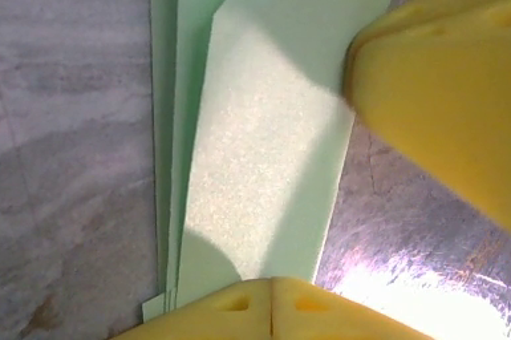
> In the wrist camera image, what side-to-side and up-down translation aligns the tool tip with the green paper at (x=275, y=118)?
right by 0.0 in, up by 1.3 in
